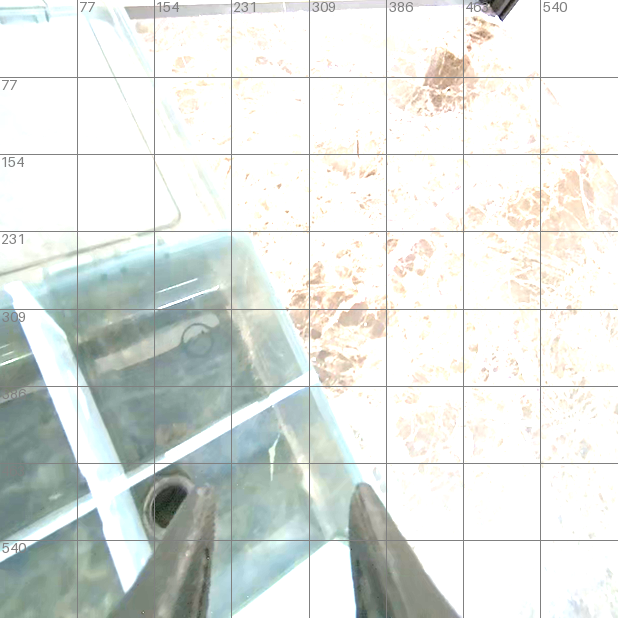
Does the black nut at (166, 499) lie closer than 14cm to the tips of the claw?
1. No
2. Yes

2.

